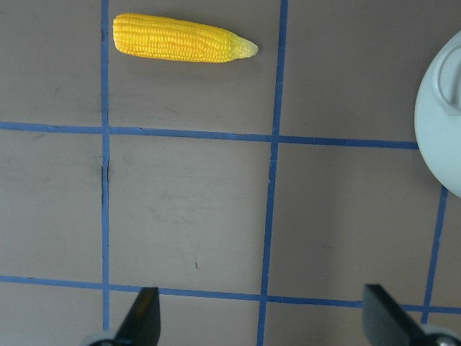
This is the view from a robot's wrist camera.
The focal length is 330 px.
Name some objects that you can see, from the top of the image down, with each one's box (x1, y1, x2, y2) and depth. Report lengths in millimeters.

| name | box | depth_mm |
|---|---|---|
| yellow corn cob | [113, 13, 258, 63] | 412 |
| white pot lid | [414, 32, 461, 197] | 379 |

